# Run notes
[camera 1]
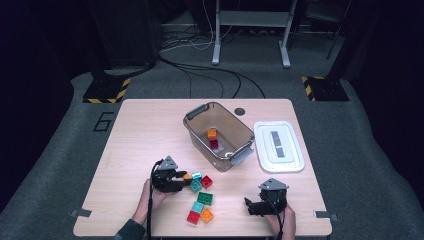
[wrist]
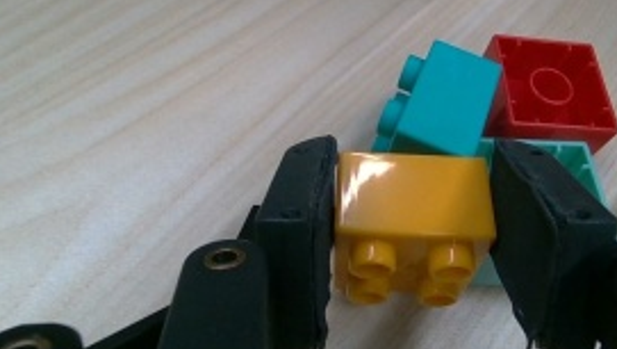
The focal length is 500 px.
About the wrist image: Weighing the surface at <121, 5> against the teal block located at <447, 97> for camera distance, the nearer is the teal block located at <447, 97>.
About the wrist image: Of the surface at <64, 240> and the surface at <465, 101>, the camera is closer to the surface at <465, 101>.
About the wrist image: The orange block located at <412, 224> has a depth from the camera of 0.09 metres.
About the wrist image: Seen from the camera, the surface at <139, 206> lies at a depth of 0.13 metres.
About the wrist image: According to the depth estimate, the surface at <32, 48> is 0.16 metres from the camera.
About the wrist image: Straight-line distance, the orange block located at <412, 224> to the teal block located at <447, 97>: 0.03 metres.
